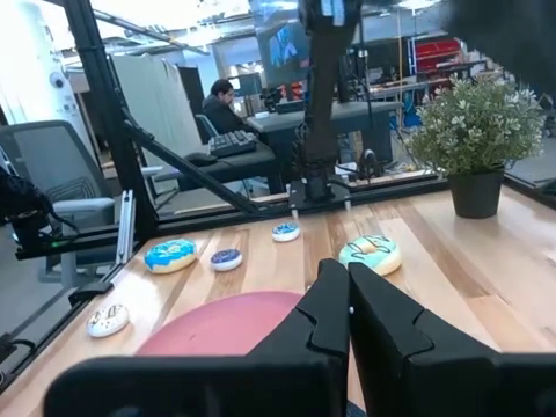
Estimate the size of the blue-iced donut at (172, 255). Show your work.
Real size: about 8.3 cm
Edges: (145, 263), (196, 249)
Size in the image = sqrt((196 - 145)^2 + (263 - 249)^2) = 53 px
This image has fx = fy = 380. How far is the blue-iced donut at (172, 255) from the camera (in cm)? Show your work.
Depth = focal length * real size / size in the image = 380 * 8.3 / 53 = 59.5 cm
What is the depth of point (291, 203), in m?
0.775
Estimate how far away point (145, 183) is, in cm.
75.0
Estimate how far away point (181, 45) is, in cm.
403.7
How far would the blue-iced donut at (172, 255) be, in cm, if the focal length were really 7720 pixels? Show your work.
Depth = focal length * real size / size in the image = 7720 * 8.3 / 53 = 1209.0 cm
